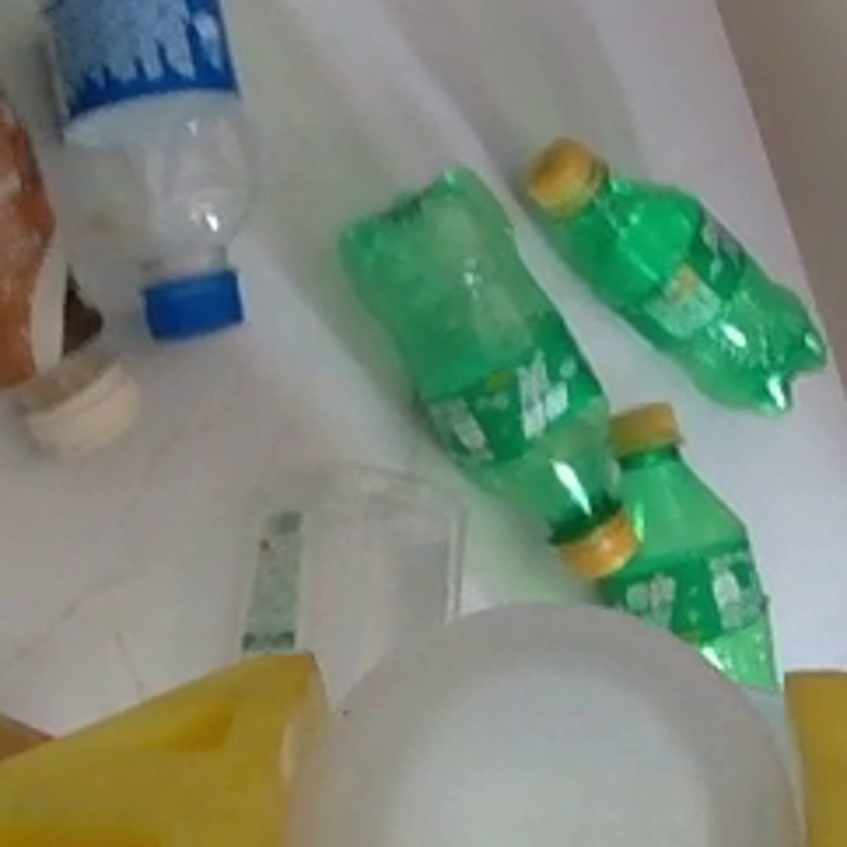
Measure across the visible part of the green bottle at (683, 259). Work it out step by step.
Actual size ~ 5.6 cm
Edges: (628, 318), (717, 224)
Size in pixels = sqrt((717 - 628)**2 + (318 - 224)**2) = 129 px
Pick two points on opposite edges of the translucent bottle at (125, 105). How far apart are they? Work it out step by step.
Actual size ~ 5.3 cm
Edges: (64, 118), (235, 84)
Size in pixels = sqrt((235 - 64)**2 + (118 - 84)**2) = 174 px
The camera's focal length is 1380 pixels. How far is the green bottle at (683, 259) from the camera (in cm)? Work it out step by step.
Distance from the camera = focal length * actual size / size in pixels = 1380 * 5.6 / 129 = 59.9 cm
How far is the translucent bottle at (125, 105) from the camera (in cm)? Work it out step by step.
Distance from the camera = focal length * actual size / size in pixels = 1380 * 5.3 / 174 = 42.0 cm
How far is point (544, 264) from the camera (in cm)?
60.1
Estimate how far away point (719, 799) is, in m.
0.082
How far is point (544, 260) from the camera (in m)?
0.602
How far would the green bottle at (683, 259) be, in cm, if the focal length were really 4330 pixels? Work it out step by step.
Distance from the camera = focal length * actual size / size in pixels = 4330 * 5.6 / 129 = 188.0 cm
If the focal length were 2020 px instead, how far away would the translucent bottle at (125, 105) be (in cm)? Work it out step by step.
Distance from the camera = focal length * actual size / size in pixels = 2020 * 5.3 / 174 = 61.5 cm
